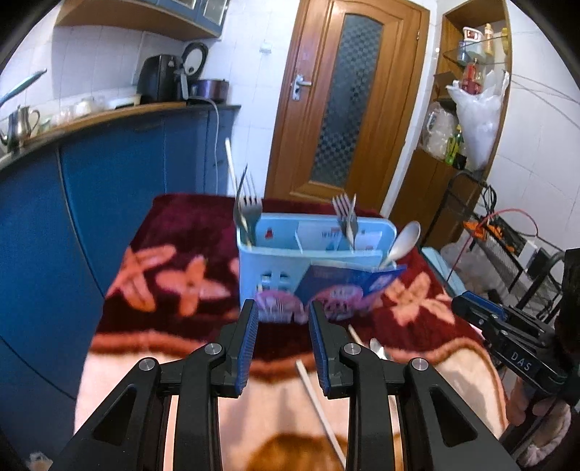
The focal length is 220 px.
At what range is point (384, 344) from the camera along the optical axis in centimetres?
25.0

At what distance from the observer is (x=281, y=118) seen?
4.190 ft

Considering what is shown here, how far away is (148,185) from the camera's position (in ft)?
2.315

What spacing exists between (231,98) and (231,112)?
126mm

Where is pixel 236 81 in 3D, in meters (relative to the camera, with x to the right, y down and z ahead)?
(-0.327, -1.111, 1.165)

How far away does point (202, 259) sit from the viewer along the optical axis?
322 mm

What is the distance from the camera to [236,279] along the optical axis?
306mm

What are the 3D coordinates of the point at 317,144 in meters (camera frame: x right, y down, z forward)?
(0.209, -0.679, 1.350)

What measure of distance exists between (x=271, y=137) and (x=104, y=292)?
1.322 m

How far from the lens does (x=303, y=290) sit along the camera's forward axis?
0.215 meters

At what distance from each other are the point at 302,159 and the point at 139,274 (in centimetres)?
135.5

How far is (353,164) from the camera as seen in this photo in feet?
4.569

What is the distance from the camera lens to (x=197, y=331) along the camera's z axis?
22.7cm

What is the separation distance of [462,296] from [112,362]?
1.173 ft

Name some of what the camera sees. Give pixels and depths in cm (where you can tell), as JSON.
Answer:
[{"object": "kettle", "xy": [20, 123]}, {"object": "flowered red blanket", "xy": [174, 232], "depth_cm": 35.9}, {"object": "loose chopstick", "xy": [316, 404], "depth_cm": 18.0}, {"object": "white spoon", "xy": [402, 241], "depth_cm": 26.7}, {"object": "wooden door", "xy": [348, 101], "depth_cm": 115.6}, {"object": "light blue utensil caddy", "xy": [286, 254], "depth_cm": 19.7}]

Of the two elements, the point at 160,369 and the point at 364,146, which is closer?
the point at 160,369

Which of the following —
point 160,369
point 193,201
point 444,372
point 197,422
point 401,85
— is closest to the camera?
point 197,422

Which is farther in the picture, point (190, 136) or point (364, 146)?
point (364, 146)
